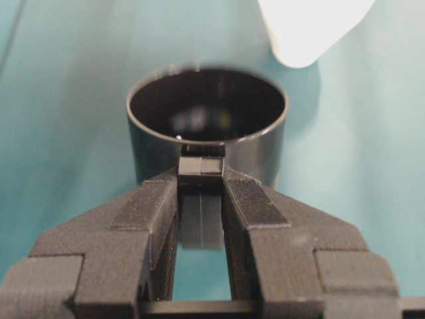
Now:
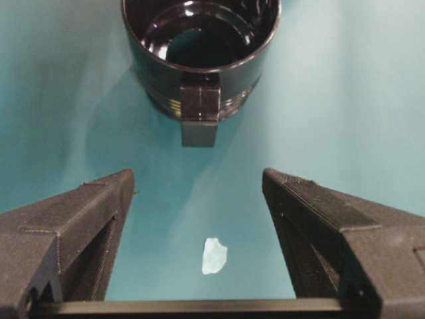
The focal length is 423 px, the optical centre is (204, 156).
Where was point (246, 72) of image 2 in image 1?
moved
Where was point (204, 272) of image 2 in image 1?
out of view
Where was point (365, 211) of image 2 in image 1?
on the gripper
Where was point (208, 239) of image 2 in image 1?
out of view
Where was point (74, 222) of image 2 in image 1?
on the gripper
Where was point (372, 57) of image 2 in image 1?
[396, 181]
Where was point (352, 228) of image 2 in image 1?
on the gripper
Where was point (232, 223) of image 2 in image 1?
out of view
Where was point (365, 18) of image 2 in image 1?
[384, 138]
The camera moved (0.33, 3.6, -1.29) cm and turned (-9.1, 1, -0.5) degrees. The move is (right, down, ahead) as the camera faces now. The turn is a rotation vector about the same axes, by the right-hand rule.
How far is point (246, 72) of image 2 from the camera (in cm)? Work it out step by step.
Same point in image 1: it moved, so can't triangulate
Estimated depth ≈ 18.0 cm
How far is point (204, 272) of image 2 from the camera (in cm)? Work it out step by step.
Same point in image 1: out of view, so can't triangulate
Estimated depth ≈ 20.6 cm
